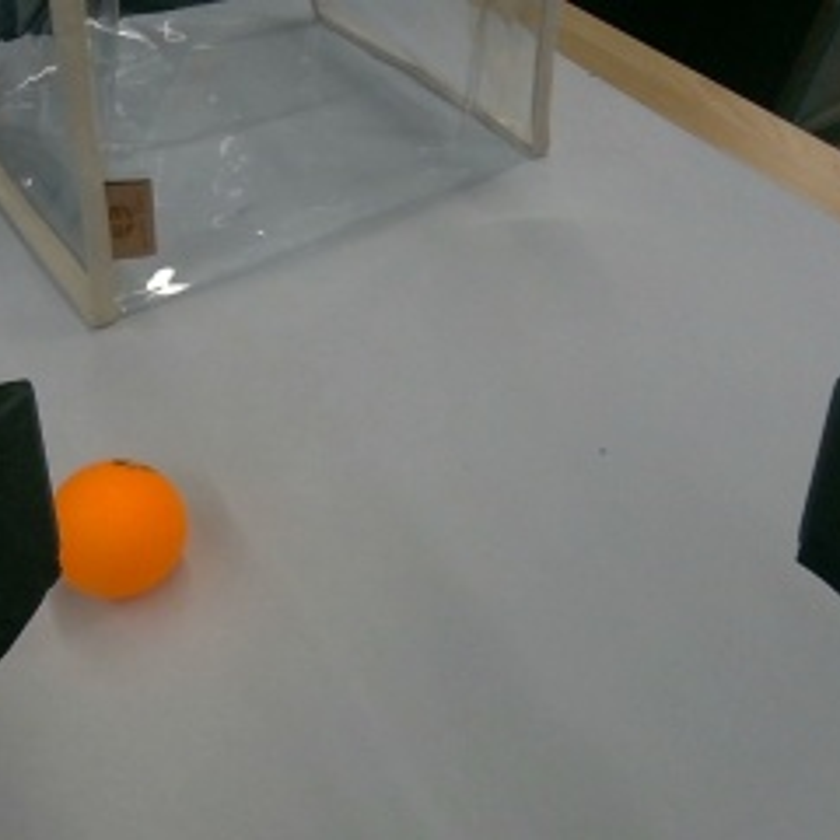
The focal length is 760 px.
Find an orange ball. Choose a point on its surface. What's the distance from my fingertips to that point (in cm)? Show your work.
Where the fingertips would meet: at (432, 478), depth ≈ 11.2 cm
Orange ball: at (120, 505), depth ≈ 21.0 cm
Ahead = object depth − fingertip depth = 21.0 − 11.2 = 9.8 cm
Right of the fingertips ≈ -7.8 cm
Down from the fingertips ≈ 1.5 cm
Total distance = √(ahead² + right² + down²) = √(9.8² + (-7.8)² + 1.5²) = 12.6 cm
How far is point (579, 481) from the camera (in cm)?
26.3
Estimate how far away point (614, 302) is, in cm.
32.4
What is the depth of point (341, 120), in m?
0.413
